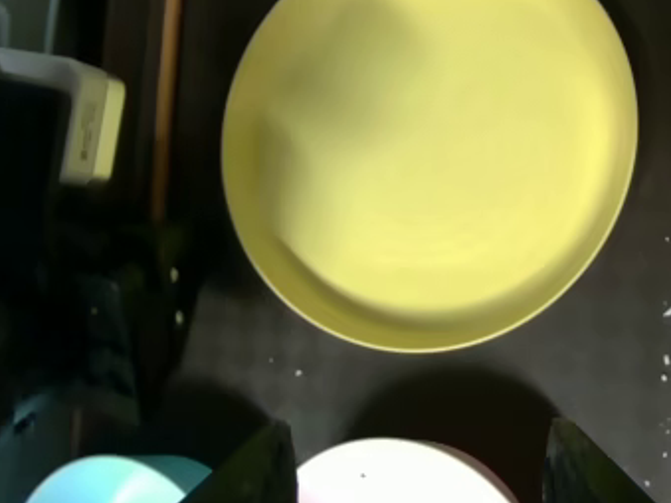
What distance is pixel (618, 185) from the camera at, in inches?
9.8
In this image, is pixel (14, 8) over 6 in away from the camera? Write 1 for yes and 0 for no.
1
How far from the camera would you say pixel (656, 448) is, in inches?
9.6
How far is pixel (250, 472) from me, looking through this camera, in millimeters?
77
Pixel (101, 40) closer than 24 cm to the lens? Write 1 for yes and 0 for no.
0
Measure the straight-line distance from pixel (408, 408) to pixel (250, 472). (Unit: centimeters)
21.7
